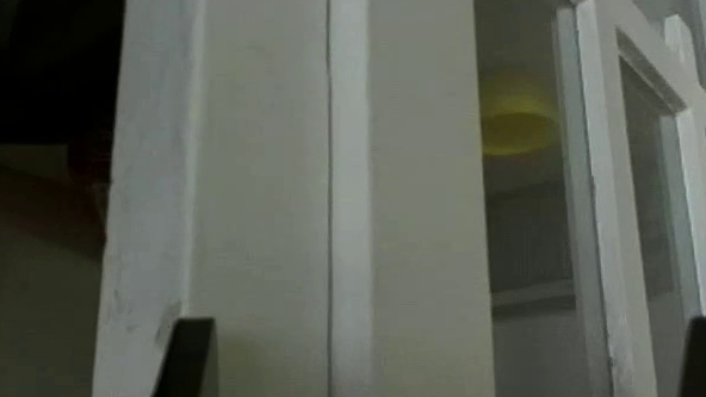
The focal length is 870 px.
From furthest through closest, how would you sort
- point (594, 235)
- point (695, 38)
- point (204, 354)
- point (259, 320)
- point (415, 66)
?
point (695, 38), point (594, 235), point (415, 66), point (259, 320), point (204, 354)

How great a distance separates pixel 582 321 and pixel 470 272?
11.3 cm

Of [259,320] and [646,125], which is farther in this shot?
[646,125]

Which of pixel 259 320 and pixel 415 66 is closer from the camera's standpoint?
pixel 259 320

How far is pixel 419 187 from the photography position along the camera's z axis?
0.221 metres

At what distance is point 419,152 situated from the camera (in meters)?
0.225

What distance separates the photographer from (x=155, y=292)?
168mm

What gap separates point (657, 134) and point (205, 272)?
0.346 metres

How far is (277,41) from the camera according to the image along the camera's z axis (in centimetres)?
20.2

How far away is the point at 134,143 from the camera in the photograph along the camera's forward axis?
186mm

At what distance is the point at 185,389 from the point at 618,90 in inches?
11.25

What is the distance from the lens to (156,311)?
6.56 inches

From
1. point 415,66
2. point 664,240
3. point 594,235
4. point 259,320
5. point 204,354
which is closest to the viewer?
point 204,354

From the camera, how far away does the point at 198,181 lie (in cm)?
17.2

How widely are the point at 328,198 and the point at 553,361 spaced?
0.155m

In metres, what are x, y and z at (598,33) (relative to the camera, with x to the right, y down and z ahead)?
(0.099, -0.067, 0.367)

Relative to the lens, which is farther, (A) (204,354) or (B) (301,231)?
(B) (301,231)

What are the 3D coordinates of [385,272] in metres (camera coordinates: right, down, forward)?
(0.007, 0.017, 0.201)

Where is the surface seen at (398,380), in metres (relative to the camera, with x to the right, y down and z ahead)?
(0.010, 0.041, 0.197)

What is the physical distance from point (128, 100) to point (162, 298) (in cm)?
5.0

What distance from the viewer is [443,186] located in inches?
9.07

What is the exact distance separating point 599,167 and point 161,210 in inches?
8.69

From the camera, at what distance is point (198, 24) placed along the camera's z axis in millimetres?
183
